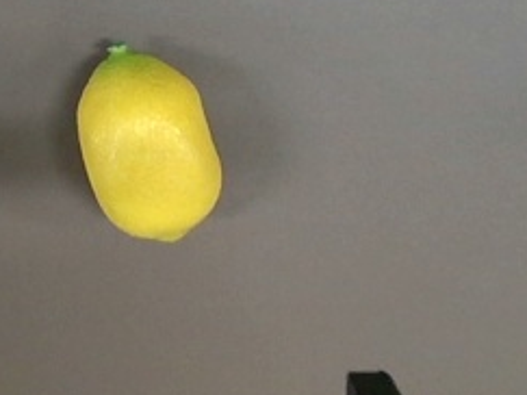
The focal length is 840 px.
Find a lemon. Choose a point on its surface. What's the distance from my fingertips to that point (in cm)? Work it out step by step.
Where the fingertips would meet: pixel (101, 385), depth ≈ 16.4 cm
Lemon: pixel (148, 153), depth ≈ 35.6 cm
Ahead = object depth − fingertip depth = 35.6 − 16.4 = 19.2 cm
Right of the fingertips ≈ 0.7 cm
Down from the fingertips ≈ -2.9 cm
Straight-line distance = √(ahead² + right² + down²) = √(19.2² + 0.7² + (-2.9)²) = 19.4 cm
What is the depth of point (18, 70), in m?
0.41
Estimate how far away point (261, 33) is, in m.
0.40
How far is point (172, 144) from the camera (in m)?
0.36
